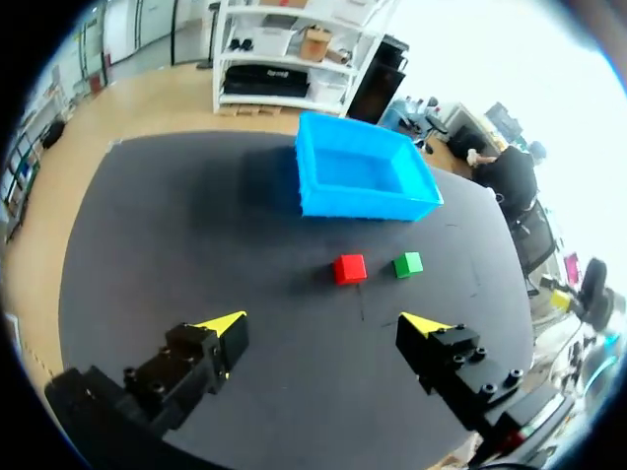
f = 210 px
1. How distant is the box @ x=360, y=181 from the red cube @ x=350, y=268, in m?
around 0.173 m
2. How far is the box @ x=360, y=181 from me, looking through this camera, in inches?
around 13.7 in
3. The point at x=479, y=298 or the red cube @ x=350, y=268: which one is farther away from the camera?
the point at x=479, y=298
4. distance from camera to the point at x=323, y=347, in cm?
around 21.8 cm
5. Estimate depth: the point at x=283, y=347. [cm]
around 20.8 cm
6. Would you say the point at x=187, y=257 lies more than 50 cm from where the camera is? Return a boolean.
false
